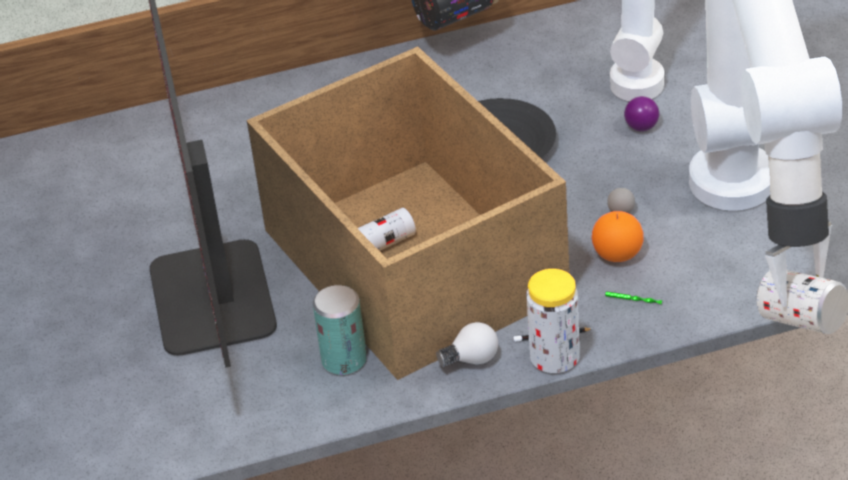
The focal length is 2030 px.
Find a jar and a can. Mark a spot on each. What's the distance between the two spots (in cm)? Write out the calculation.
Jar: pixel (553, 321), depth ~ 280.7 cm
Can: pixel (804, 302), depth ~ 278.5 cm
Difference across the image ~ 34.5 cm
Depth difference = 280.7 - 278.5 = 2.2 cm
Distance = sqrt(difference across the image**2 + depth difference**2) = sqrt(34.5**2 + 2.2**2) = 34.6 cm
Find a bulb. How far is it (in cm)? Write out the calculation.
Position in the image: (470, 346)
Edges: (465, 326), (468, 362)
Span in pixels = sqrt((468 - 465)**2 + (362 - 326)**2) = 36 px
True span ~ 5.1 cm
Depth = focal length * true span / span in pixels = 2030 * 5.1 / 36 = 287.6 cm
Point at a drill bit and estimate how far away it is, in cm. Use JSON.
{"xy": [631, 297], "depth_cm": 297.8}
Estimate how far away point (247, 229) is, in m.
3.164
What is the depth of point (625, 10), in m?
3.236
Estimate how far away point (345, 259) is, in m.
2.877
